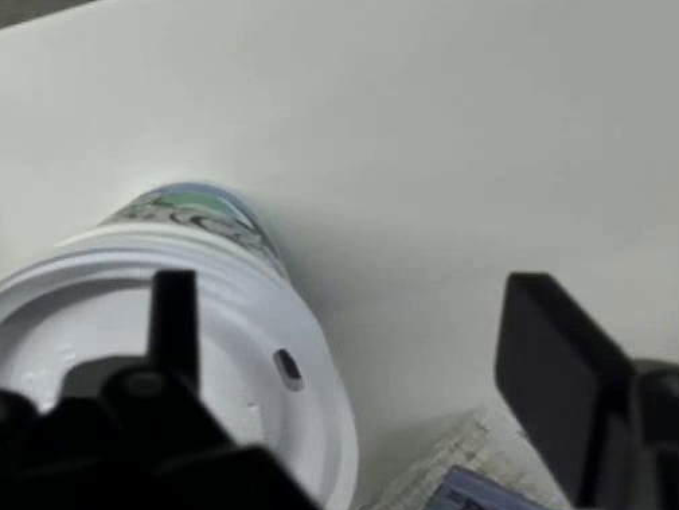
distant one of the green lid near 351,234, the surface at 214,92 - No green lid in this image.
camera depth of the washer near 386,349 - Washer not found.
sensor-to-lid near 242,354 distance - 214mm.
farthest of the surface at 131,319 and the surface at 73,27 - The surface at 73,27.
